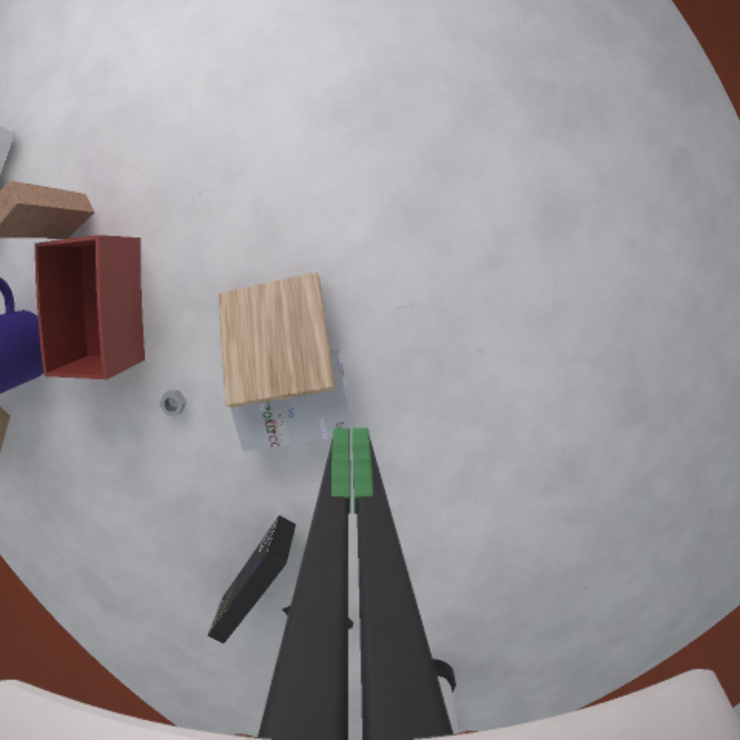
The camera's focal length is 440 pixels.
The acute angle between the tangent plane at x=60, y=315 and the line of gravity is 0 degrees.
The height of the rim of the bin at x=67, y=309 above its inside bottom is 2.4 inches.
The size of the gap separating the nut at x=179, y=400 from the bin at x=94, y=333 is 1.3 inches.
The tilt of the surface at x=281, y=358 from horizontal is 28 degrees.
